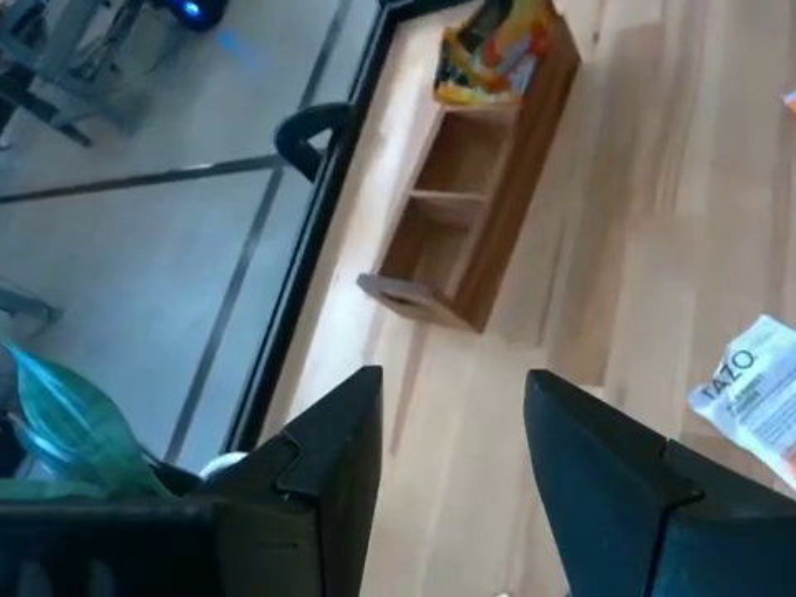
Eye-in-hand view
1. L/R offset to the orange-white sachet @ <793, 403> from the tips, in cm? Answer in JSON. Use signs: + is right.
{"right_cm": 18.0}
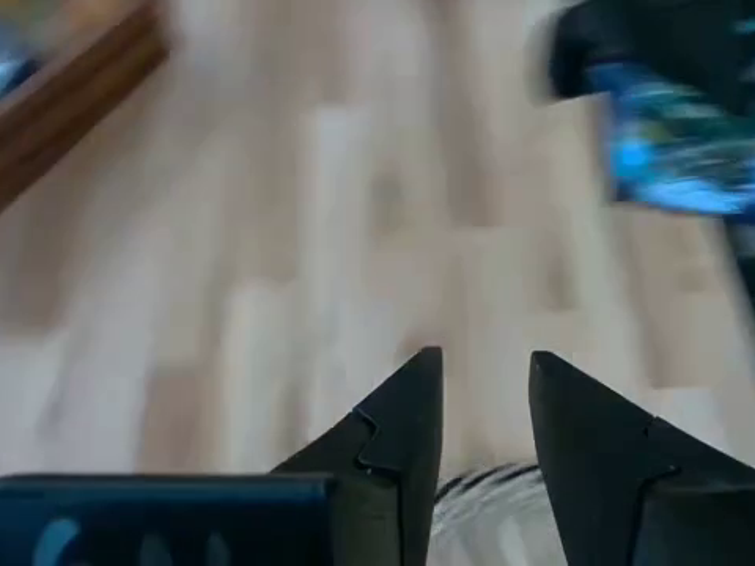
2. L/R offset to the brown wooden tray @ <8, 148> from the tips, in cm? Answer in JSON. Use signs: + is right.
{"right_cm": -26.1}
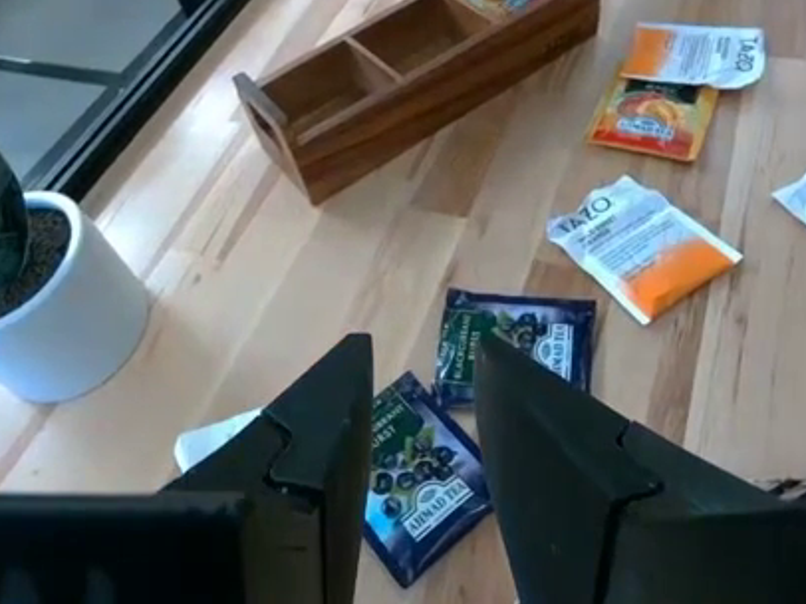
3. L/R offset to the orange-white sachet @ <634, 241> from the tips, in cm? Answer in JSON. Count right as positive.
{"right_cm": 12.7}
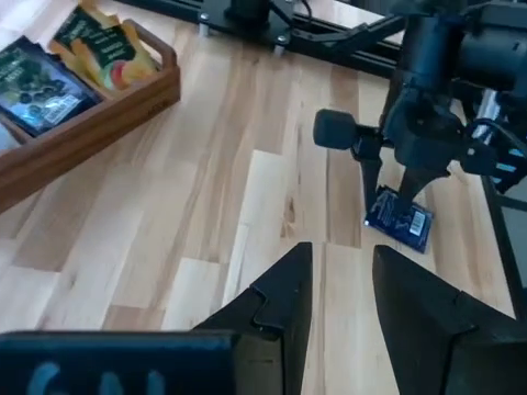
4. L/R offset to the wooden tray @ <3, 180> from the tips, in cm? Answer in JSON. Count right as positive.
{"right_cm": -26.6}
